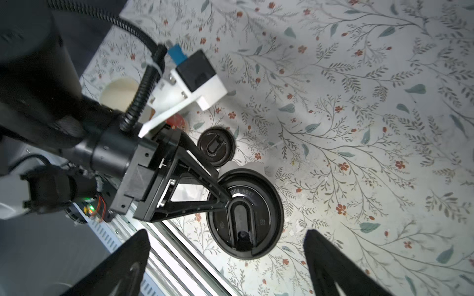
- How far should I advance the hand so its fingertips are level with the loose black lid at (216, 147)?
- 26 centimeters
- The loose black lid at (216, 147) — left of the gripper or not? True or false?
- true
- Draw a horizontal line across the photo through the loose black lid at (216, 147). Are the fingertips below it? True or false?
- true
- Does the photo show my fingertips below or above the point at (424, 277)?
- above
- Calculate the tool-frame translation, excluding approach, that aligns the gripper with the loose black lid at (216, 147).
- 3 centimeters to the left, 8 centimeters down
